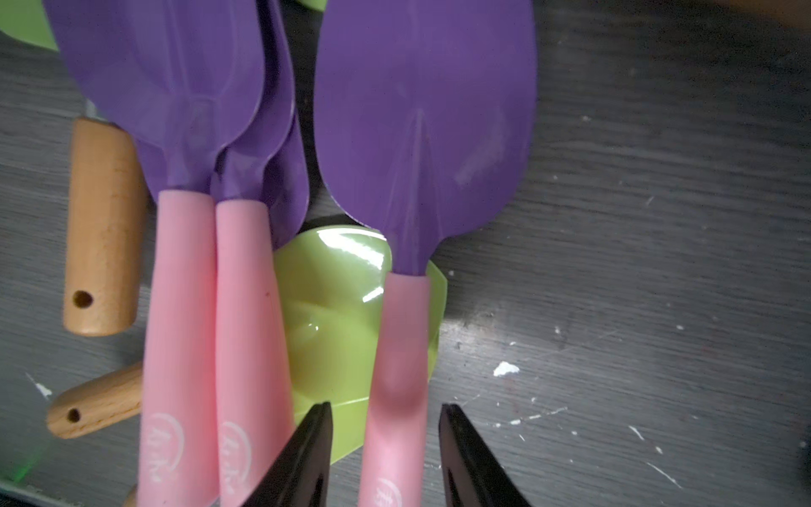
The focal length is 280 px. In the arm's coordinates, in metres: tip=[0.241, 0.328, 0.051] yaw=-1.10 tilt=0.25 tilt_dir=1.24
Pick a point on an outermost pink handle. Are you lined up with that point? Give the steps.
Outermost pink handle: pixel (398, 396)
Going straight down, the gripper lands at: (393, 417)
Offset right in the picture ≈ 0.002 m
Offset up in the picture ≈ 0.008 m
Picture right, in the arm's axes = (cos(yaw), sin(yaw)) = (cos(-1.10), sin(-1.10)) = (0.454, -0.891)
Picture up, in the arm's axes = (-sin(yaw), cos(yaw)) = (0.891, 0.454)
Move = offset right · picture right + offset up · picture up = 0.002 · (0.454, -0.891) + 0.008 · (0.891, 0.454) = (0.008, 0.002) m
Goal = tip + move = (0.241, 0.328) + (0.008, 0.002) = (0.249, 0.330) m
Distance to move = √(0.008² + 0.002²) = 0.008 m
Lined up (within 0.02 m)? 0.008 < 0.02, so yes
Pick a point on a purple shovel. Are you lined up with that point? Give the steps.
Purple shovel: pixel (423, 113)
Going straight down, the gripper lands at: (393, 417)
Offset right in the picture ≈ 0.005 m
Offset up in the picture ≈ 0.091 m
Picture right, in the arm's axes = (cos(yaw), sin(yaw)) = (cos(-1.10), sin(-1.10)) = (0.454, -0.891)
Picture up, in the arm's axes = (-sin(yaw), cos(yaw)) = (0.891, 0.454)
Move = offset right · picture right + offset up · picture up = 0.005 · (0.454, -0.891) + 0.091 · (0.891, 0.454) = (0.083, 0.037) m
Goal = tip + move = (0.241, 0.328) + (0.083, 0.037) = (0.324, 0.365) m
Distance to move = √(0.083² + 0.037²) = 0.091 m
Lined up (within 0.02 m)? 0.091 ≥ 0.02, so no
